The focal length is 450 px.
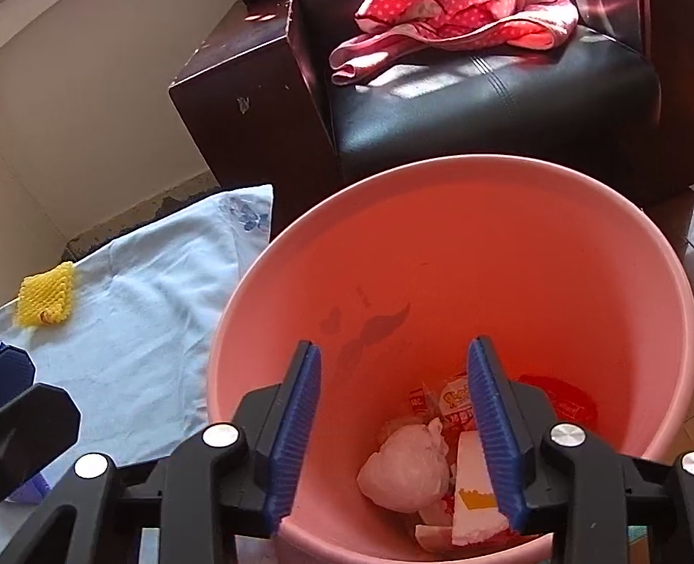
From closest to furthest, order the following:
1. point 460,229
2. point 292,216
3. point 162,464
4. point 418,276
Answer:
point 162,464, point 460,229, point 418,276, point 292,216

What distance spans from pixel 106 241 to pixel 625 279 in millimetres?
1662

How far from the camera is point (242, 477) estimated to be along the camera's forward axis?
76 millimetres

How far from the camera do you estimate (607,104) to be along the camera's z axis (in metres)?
0.573

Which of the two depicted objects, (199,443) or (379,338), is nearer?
(199,443)

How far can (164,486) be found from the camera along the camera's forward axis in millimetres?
70

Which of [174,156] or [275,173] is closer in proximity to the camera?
[275,173]

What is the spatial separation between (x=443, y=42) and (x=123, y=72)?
949 mm

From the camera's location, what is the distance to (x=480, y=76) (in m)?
0.637

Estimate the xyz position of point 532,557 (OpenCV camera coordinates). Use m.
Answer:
(0.053, 0.086, 0.111)

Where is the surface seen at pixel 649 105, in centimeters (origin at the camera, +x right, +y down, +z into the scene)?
(48.5, -27.6, 56.6)

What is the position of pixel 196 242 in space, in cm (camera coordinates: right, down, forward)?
(-12.4, -3.0, 35.6)

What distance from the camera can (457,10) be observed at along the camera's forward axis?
28.16 inches

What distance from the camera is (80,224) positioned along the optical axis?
4.758 ft

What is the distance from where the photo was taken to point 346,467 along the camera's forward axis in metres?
0.305

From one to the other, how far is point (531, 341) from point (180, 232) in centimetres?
29.9

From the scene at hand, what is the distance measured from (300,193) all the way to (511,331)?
1.402 feet

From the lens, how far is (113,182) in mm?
1366

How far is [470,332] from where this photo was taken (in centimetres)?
34.3

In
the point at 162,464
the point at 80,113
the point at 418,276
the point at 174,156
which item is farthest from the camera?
the point at 174,156

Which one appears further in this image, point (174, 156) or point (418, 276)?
point (174, 156)

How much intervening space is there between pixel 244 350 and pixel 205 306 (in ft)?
0.254

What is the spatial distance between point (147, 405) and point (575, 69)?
0.714 m
